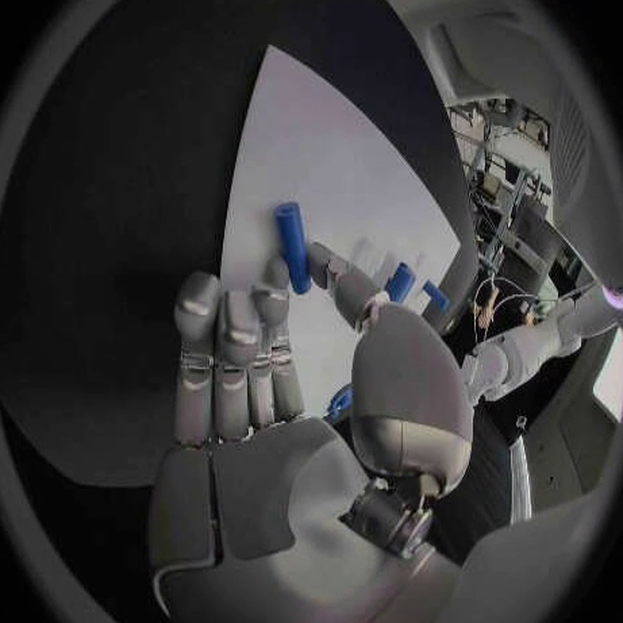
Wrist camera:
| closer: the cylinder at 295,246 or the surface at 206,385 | The surface at 206,385 |
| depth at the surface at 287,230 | 9.8 centimetres |
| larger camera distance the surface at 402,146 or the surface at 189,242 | The surface at 402,146 |
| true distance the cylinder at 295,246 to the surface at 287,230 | 1.1 centimetres |
